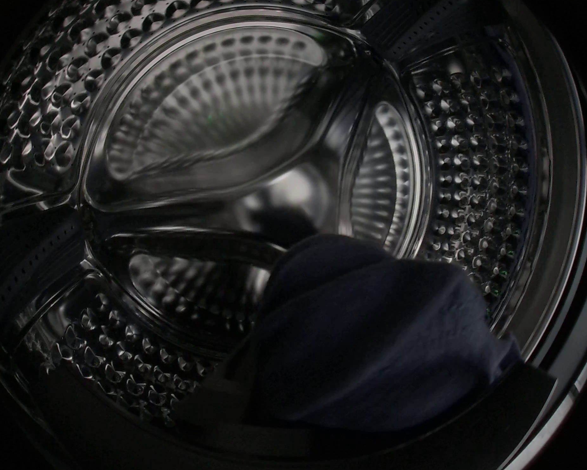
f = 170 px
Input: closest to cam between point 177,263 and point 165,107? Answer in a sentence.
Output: The nearer one is point 165,107.
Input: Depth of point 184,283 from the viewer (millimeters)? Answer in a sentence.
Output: It's roughly 178 millimetres from the lens.
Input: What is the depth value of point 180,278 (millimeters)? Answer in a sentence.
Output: Point 180,278 sits about 175 millimetres away.
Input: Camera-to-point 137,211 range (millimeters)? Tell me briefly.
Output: About 134 millimetres from the camera.
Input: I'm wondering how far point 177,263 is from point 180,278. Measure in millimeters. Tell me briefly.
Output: Roughly 23 millimetres in a straight line.
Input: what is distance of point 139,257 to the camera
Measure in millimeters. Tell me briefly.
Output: Roughly 153 millimetres from the viewpoint.
